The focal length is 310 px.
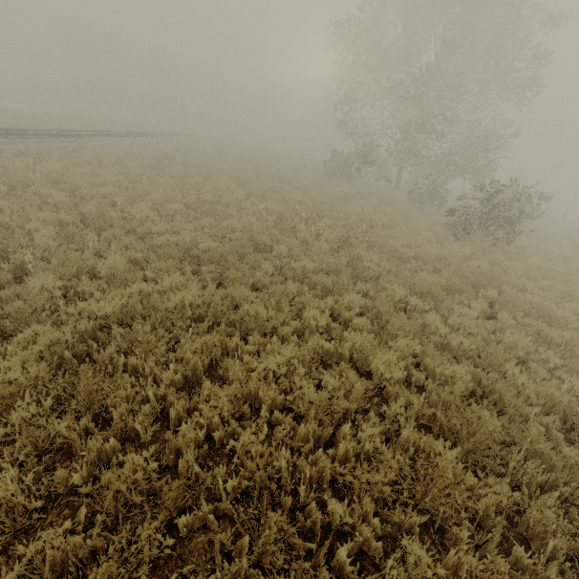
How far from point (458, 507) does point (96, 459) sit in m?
3.76

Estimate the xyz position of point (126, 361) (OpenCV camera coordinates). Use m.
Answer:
(-2.37, 1.05, 4.51)

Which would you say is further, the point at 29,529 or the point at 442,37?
the point at 442,37

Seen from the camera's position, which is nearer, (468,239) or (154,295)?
(154,295)

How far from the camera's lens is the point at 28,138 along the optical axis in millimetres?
16955

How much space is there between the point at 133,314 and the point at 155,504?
3211 mm

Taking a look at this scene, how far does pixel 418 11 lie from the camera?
20.8 metres

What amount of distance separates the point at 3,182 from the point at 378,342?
40.2 ft

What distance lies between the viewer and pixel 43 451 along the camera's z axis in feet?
11.2

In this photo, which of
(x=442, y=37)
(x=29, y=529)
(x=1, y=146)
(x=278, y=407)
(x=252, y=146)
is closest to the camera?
(x=29, y=529)

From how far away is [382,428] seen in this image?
4.09 metres

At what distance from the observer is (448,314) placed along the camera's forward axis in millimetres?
7473

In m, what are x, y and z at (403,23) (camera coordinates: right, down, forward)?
(8.61, -20.05, 22.51)

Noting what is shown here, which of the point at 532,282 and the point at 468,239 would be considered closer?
the point at 532,282

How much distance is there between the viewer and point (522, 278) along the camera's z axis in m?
10.6

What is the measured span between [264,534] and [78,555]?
1.47m

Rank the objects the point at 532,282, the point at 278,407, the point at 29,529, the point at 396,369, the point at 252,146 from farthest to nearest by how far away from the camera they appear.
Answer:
the point at 252,146 → the point at 532,282 → the point at 396,369 → the point at 278,407 → the point at 29,529

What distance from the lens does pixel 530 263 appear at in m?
12.7

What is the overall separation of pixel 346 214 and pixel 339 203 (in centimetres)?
433

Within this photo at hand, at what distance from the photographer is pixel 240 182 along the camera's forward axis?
17343mm

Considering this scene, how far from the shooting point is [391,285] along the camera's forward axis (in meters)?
8.13

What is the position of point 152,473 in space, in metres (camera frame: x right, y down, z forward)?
(-1.39, 1.87, 3.16)
